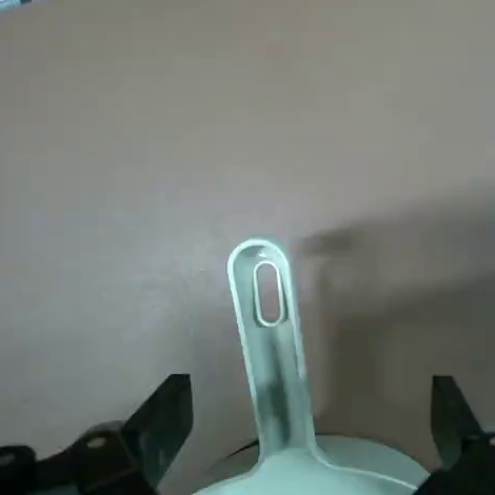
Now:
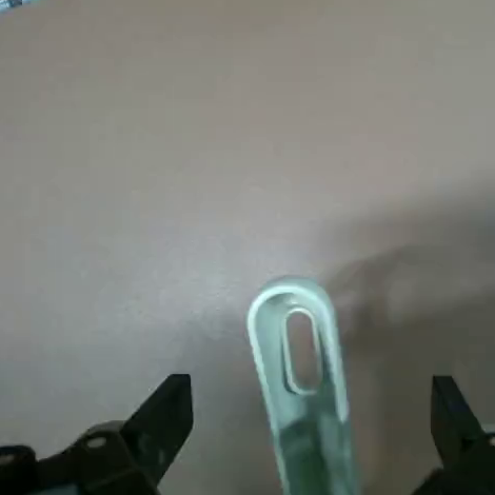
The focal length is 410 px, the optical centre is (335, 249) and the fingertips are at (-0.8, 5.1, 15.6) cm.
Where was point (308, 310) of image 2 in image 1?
[274, 262]
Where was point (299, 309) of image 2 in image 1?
[267, 261]
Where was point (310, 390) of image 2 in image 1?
[274, 323]
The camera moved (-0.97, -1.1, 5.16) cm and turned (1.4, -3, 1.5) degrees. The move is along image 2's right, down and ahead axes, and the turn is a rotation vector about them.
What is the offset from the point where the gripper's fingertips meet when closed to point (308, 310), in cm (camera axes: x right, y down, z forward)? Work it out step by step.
Same point in image 1: (274, 262)
Lens distortion: small
Without the rotation = (274, 262) rotated by (-1.4, 3, -1.5) degrees = (296, 273)
Disparity in y = 273 - 310 = -37 px
Pixels from centre = 273 - 249 = 24 px
Depth = (focal length * move down - pixels from centre * move ahead) / disparity = (410 * (-1.1) - 24 * 5.16) / (-37) = (-451 - 123.84) / (-37) = -574.84 / (-37) = 15.5 cm
Right of the camera = (x - centre x) * depth / focal length = (308 - 335) * 15.5 / 410 = -1.0 cm
Down from the camera = (y - centre y) * depth / focal length = (310 - 249) * 15.5 / 410 = 2.3 cm
From the fingertips = (right, down, depth) - fingertips = (-1.0, 2.3, 15.5) - (-0.8, 5.1, 15.6) = (-0.2, -2.8, -0.1) cm
Between the fingers? no
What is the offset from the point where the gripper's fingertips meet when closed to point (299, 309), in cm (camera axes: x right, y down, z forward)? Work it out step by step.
Same point in image 1: (267, 261)
Lens distortion: small
Without the rotation = (267, 261) rotated by (-1.4, 3, -1.5) degrees = (289, 272)
Disparity in y = 272 - 309 = -37 px
Pixels from centre = 272 - 249 = 23 px
Depth = (focal length * move down - pixels from centre * move ahead) / disparity = (410 * (-1.1) - 23 * 5.16) / (-37) = (-451 - 118.68) / (-37) = -569.68 / (-37) = 15.4 cm
Right of the camera = (x - centre x) * depth / focal length = (299 - 335) * 15.4 / 410 = -1.4 cm
Down from the camera = (y - centre y) * depth / focal length = (309 - 249) * 15.4 / 410 = 2.3 cm
From the fingertips = (right, down, depth) - fingertips = (-1.4, 2.3, 15.4) - (-0.8, 5.1, 15.6) = (-0.6, -2.8, -0.2) cm
Between the fingers? no
